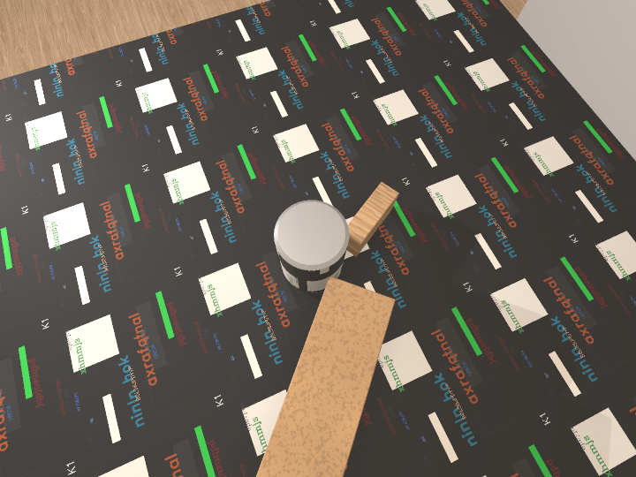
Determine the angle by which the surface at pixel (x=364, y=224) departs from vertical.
90 deg
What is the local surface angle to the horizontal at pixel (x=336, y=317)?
0 deg
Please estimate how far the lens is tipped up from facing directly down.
20 deg
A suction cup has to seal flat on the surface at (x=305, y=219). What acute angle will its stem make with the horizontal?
90 deg
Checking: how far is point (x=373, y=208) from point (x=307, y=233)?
110 millimeters
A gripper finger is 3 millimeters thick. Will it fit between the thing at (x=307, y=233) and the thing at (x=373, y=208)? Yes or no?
yes
